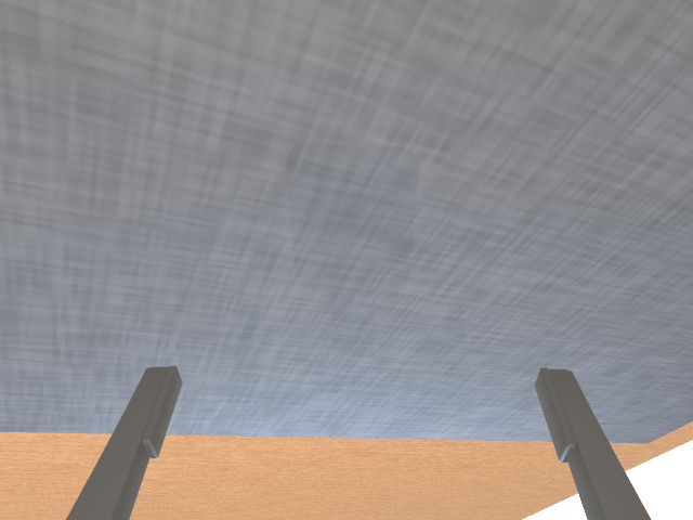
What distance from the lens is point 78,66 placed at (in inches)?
5.77

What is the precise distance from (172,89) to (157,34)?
0.018m

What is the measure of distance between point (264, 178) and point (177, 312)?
0.311 ft

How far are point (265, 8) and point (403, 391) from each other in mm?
274

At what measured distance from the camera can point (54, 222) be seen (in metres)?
0.189

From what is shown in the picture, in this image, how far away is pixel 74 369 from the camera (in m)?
0.268

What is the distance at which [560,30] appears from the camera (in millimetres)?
161

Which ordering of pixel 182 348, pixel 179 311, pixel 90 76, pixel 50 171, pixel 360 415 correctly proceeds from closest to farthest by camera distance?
1. pixel 90 76
2. pixel 50 171
3. pixel 179 311
4. pixel 182 348
5. pixel 360 415

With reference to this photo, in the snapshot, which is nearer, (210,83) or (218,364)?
(210,83)

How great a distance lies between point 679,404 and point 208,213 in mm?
479

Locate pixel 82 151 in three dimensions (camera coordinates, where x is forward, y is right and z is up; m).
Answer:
(0.168, -0.090, 0.037)

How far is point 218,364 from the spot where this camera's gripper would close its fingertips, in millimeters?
196

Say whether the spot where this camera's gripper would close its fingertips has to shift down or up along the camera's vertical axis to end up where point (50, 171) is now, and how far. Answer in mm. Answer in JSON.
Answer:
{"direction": "up", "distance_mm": 56}

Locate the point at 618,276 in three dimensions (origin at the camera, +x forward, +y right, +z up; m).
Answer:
(0.279, 0.154, -0.009)

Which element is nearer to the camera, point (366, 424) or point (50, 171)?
point (50, 171)

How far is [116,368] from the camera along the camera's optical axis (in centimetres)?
27.3

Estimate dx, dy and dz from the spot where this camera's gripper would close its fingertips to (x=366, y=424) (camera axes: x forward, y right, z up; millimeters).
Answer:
(277, 13, -103)

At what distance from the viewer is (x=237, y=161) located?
0.181 meters

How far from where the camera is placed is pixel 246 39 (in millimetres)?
148

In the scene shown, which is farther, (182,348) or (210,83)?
(182,348)

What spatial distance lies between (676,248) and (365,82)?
0.206 metres

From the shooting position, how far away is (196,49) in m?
0.148

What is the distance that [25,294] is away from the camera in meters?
0.217

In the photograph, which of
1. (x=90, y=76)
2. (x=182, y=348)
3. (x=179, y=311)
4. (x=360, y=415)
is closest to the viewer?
(x=90, y=76)

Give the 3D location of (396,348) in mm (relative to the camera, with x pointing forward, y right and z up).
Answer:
(303, 31, -54)

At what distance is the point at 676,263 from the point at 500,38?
194 mm
